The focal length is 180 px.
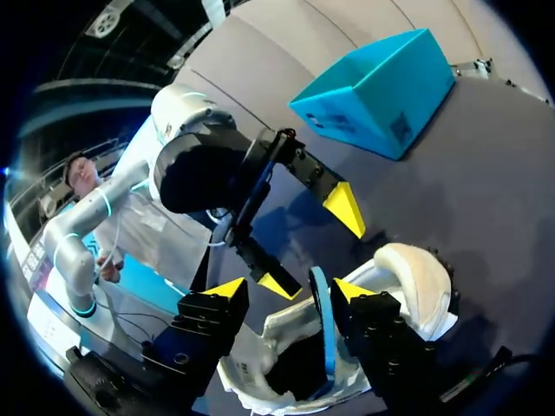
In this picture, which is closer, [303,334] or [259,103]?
[303,334]

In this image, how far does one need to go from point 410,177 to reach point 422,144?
7.3 cm

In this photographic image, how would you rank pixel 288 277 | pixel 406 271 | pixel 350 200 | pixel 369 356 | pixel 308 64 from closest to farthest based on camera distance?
1. pixel 369 356
2. pixel 406 271
3. pixel 350 200
4. pixel 288 277
5. pixel 308 64

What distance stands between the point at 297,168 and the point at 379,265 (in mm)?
91

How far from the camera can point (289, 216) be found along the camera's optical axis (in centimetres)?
41.9

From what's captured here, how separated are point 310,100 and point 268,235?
12.82 inches

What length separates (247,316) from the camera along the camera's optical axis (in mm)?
327

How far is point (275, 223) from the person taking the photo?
0.450 meters

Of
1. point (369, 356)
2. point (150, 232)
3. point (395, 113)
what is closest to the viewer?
point (369, 356)

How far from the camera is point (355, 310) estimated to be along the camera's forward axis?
6.9cm

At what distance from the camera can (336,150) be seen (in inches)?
16.43

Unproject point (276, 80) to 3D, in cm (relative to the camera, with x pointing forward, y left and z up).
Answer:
(131.5, 12.2, 118.9)

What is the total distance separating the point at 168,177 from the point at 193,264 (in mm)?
786

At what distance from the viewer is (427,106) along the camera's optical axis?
0.213 meters

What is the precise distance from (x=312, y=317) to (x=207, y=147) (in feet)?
0.521

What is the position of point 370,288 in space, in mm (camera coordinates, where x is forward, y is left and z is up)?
(127, -64, -60)

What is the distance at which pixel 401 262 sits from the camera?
76 mm

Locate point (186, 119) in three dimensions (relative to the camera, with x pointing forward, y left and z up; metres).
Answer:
(0.162, 0.117, 0.107)

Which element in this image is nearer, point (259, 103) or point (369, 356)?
point (369, 356)

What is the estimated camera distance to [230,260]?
0.536 m

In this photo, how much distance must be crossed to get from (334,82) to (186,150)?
57.7cm

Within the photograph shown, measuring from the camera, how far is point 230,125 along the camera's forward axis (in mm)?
204

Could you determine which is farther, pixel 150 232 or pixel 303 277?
pixel 150 232
